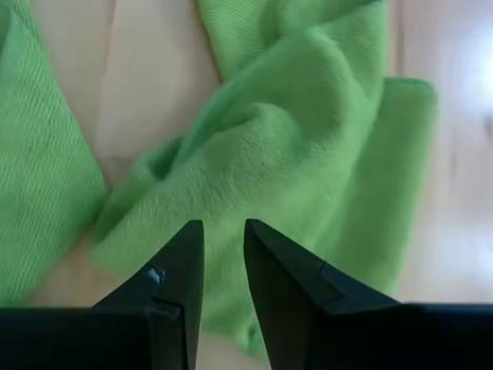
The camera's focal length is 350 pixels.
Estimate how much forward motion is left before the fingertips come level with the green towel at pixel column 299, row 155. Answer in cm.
5.6
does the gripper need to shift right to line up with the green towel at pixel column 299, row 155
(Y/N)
Y.
